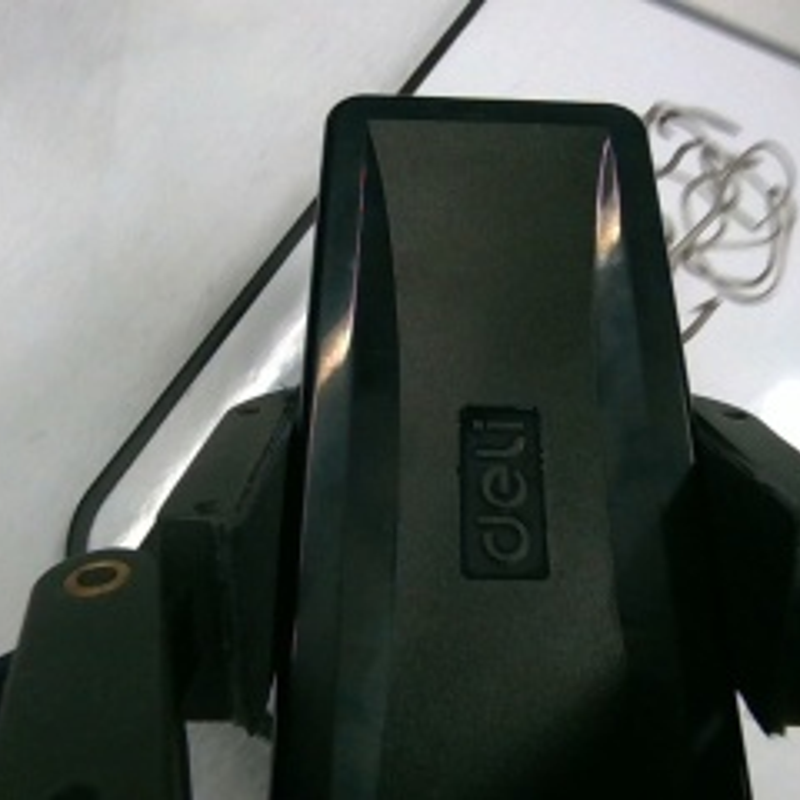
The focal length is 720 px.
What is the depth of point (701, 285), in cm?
15.7
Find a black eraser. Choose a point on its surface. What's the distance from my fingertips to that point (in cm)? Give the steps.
Where the fingertips would meet: pixel (485, 441), depth ≈ 11.2 cm
Black eraser: pixel (498, 435), depth ≈ 7.8 cm
Forward = object depth − fingertip depth = 7.8 − 11.2 = -3.4 cm
Right of the fingertips ≈ -0.2 cm
Down from the fingertips ≈ -0.3 cm
Distance = √(forward² + right² + down²) = √((-3.4)² + (-0.2)² + (-0.3)²) = 3.4 cm
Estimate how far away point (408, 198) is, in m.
0.09
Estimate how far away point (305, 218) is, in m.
0.15
